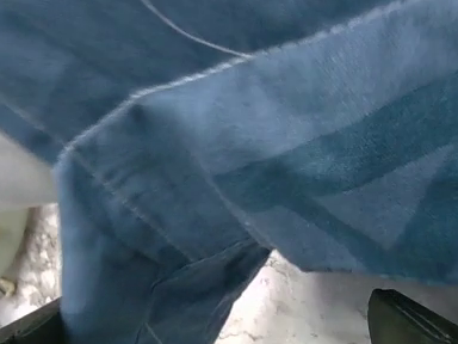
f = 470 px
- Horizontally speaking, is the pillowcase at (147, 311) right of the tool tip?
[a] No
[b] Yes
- a
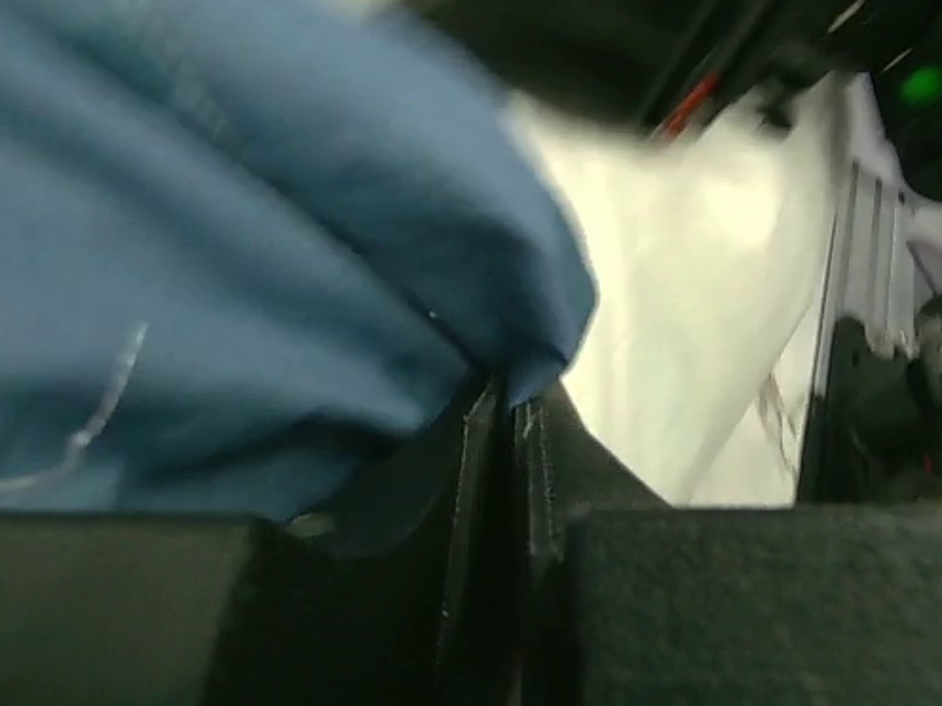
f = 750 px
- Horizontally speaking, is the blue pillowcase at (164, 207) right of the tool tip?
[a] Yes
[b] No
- b
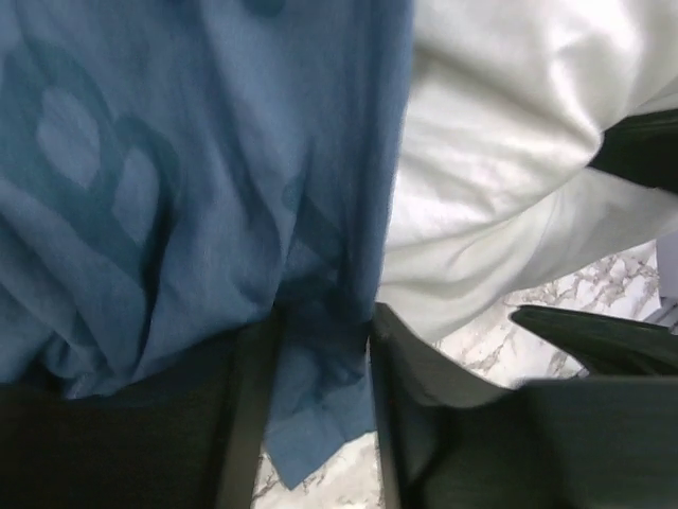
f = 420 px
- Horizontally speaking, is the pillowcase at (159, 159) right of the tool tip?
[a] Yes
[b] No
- b
